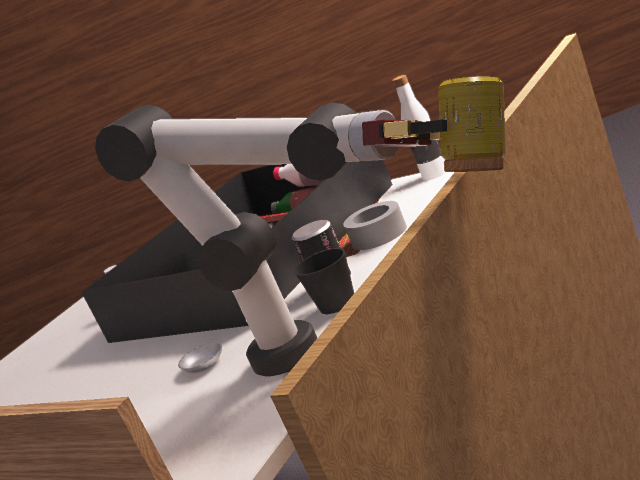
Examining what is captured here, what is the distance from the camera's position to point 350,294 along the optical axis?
4.627ft

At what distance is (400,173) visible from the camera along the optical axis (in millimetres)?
4231

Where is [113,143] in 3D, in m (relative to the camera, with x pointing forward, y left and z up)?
(1.203, 0.292, 0.136)

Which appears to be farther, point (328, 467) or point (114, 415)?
point (114, 415)

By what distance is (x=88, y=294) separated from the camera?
5.494ft

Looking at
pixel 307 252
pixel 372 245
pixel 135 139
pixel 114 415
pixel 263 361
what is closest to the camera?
pixel 114 415

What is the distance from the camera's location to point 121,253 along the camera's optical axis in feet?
14.113

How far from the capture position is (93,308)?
1.688m

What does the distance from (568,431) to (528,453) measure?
16.5 cm

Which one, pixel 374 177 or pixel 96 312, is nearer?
pixel 96 312

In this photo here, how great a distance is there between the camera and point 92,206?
13.846 feet

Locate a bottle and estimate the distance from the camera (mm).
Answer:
(414, 111), 1826 mm

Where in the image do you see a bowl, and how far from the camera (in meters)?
(201, 357), 1.443 meters

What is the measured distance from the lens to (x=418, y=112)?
1.827 meters

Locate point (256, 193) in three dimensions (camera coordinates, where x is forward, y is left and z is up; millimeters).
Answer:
(2140, 160, 117)

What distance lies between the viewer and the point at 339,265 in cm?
138.2

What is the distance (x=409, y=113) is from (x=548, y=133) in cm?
45.0

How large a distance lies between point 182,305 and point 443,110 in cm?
71.8

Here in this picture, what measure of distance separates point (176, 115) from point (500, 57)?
5.181ft
